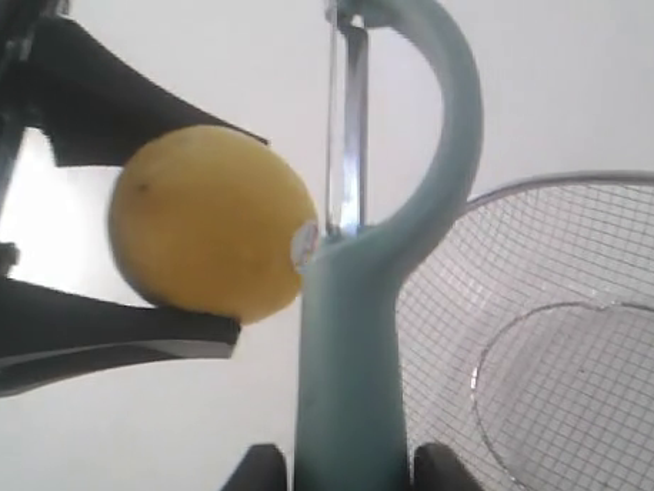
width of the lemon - 1.9 in.
